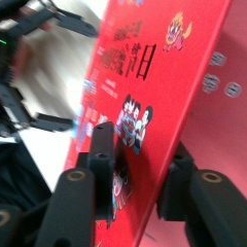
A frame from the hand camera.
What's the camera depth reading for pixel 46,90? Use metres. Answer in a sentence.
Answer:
Pixel 46,90 sits 0.266 metres from the camera.
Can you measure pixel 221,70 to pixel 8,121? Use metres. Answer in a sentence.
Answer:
Between pixel 221,70 and pixel 8,121, the distance is 0.197 metres.
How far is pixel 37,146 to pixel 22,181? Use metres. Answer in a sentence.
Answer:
A straight line from pixel 37,146 to pixel 22,181 would be 0.145 metres long.
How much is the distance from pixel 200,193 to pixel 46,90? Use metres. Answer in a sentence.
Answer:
Measured point to point, pixel 200,193 and pixel 46,90 are 0.241 metres apart.
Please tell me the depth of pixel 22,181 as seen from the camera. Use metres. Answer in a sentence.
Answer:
The estimated depth of pixel 22,181 from the camera is 0.381 metres.
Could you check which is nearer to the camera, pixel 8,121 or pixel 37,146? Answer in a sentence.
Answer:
Weighing pixel 8,121 against pixel 37,146 for camera distance, the nearer is pixel 8,121.
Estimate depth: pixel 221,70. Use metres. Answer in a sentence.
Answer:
The z-distance from the camera to pixel 221,70 is 0.170 metres.
